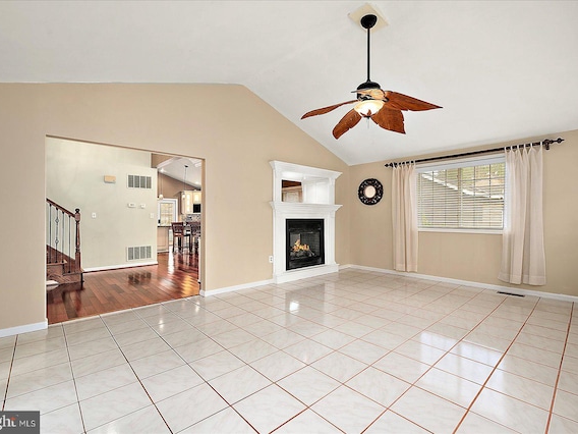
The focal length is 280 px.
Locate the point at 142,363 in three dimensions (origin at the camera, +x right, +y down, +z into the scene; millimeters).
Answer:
(-1167, 1170, 2270)

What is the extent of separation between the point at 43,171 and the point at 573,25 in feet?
17.4

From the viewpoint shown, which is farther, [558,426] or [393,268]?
[393,268]

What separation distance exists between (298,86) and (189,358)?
149 inches

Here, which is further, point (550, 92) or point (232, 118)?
point (232, 118)

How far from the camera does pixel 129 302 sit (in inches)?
154

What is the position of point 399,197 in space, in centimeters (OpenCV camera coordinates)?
(219, -39, 548)

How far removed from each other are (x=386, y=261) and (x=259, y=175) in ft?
10.5

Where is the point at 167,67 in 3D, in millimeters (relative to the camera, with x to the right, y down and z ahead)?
(-1376, -1694, 3210)

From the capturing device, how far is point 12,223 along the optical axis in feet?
9.31

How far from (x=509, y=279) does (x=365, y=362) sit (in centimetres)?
341

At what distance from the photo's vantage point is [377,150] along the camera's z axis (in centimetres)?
556

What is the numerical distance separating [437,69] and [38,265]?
4939 millimetres

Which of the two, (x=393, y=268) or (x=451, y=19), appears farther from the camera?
(x=393, y=268)

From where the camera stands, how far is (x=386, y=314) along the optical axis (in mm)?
3380

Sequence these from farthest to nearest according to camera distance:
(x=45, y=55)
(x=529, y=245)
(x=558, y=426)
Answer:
(x=529, y=245)
(x=45, y=55)
(x=558, y=426)

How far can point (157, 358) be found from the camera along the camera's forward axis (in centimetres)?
235

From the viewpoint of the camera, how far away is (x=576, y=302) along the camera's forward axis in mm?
3766

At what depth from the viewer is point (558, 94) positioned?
3255 mm

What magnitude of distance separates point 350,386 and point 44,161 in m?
3.64

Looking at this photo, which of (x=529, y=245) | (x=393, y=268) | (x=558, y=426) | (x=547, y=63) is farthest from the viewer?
(x=393, y=268)

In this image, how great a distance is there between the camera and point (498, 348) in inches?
96.9

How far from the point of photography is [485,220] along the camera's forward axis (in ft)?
15.1
